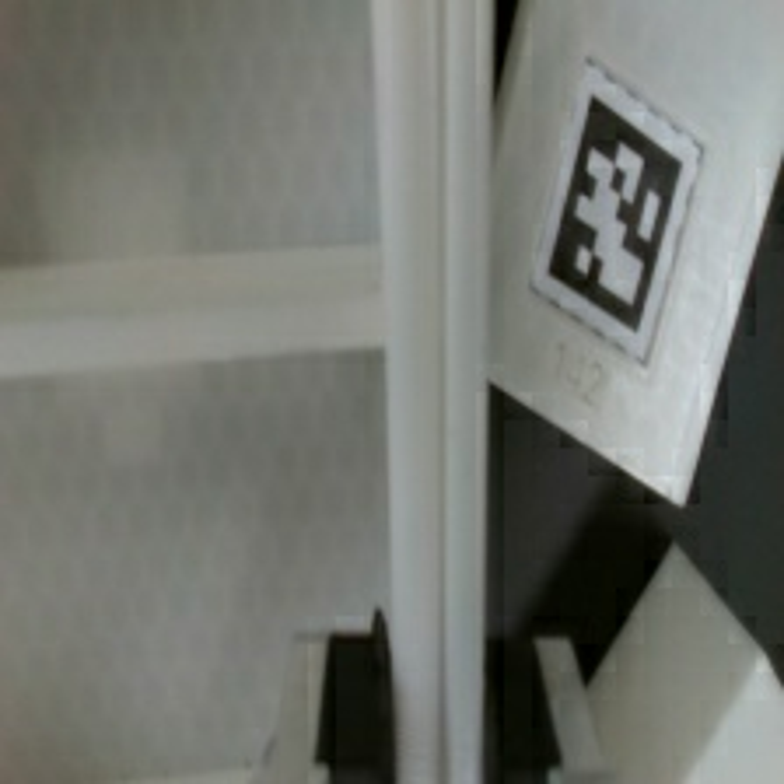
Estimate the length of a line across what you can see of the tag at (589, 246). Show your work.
Physical span ≈ 5.6 cm
Opposite edges: (496, 244), (755, 252)
Apparent span = √((755 − 496)² + (252 − 244)²) = 259 px
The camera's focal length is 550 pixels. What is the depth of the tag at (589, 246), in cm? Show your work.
Distance = focal length × physical span ÷ apparent span = 550 × 5.6 ÷ 259 = 11.9 cm
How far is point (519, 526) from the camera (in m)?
0.124
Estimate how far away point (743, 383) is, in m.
0.124
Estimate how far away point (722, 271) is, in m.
0.119
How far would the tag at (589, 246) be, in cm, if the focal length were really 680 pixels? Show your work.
Distance = focal length × physical span ÷ apparent span = 680 × 5.6 ÷ 259 = 14.7 cm
